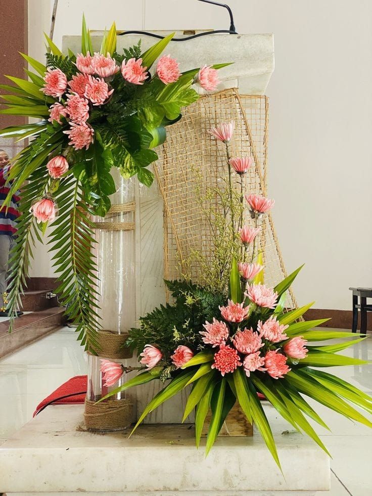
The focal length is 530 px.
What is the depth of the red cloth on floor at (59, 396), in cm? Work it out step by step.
Endpoints: (32, 416), (86, 375)
Real size ≈ 26.7 cm
Size in the image = √((86 - 32)² + (416 - 375)²) = 68 px
Depth = focal length · real size / size in the image = 530 · 26.7 / 68 = 208.1 cm
